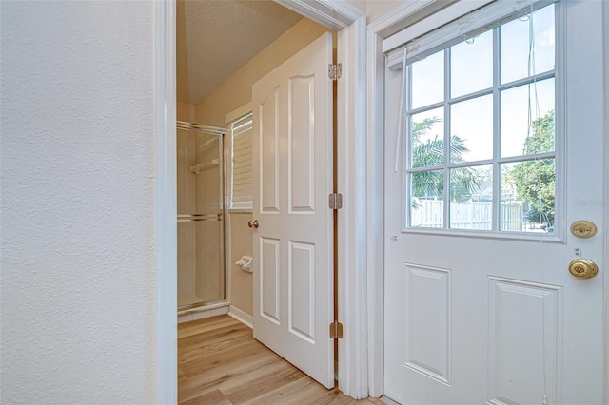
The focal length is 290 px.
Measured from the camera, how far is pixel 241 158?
9.02ft

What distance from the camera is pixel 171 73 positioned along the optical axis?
3.23 ft

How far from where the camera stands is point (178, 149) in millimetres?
2977

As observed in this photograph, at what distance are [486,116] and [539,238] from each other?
1.66ft

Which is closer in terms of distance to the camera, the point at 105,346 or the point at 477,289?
the point at 105,346

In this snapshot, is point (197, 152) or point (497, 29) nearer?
point (497, 29)

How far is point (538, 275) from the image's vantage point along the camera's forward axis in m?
1.03

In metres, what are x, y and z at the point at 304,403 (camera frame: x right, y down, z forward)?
(0.00, 1.02, 1.47)

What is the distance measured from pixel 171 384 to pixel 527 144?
150cm

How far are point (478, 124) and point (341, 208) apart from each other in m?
0.72

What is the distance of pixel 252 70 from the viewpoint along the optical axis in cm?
258

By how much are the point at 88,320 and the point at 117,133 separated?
1.86ft

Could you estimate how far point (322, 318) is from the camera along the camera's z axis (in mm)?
1622

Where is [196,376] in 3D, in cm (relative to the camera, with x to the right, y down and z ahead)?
(-64, 103, 173)

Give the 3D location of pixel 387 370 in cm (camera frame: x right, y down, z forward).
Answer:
(43, 87, 151)

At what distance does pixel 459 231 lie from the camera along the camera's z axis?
125cm

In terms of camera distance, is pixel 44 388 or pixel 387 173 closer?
pixel 44 388

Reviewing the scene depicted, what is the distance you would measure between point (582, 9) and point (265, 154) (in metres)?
1.64

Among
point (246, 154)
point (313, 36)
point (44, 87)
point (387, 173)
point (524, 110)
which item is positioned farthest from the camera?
point (246, 154)

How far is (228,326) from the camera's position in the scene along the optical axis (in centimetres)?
250

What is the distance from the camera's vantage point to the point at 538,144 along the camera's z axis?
41.0 inches

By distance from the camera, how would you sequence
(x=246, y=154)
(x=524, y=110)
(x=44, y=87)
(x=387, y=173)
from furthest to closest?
(x=246, y=154), (x=387, y=173), (x=524, y=110), (x=44, y=87)

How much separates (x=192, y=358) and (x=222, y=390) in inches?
18.1
